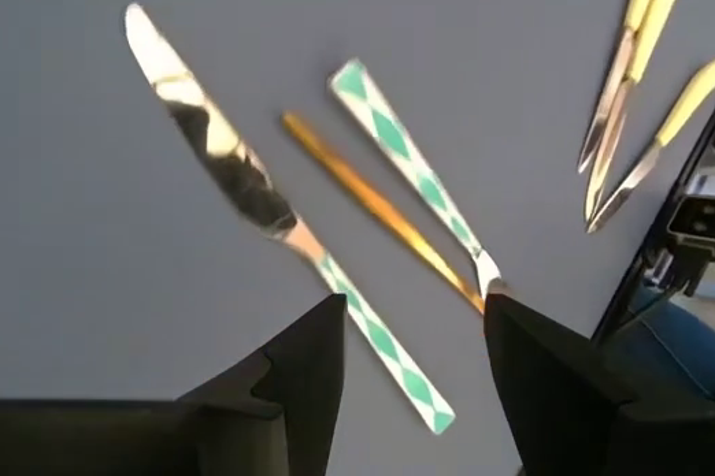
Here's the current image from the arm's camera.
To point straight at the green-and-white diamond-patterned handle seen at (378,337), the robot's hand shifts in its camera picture down.
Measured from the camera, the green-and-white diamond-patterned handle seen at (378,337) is 8 inches away.
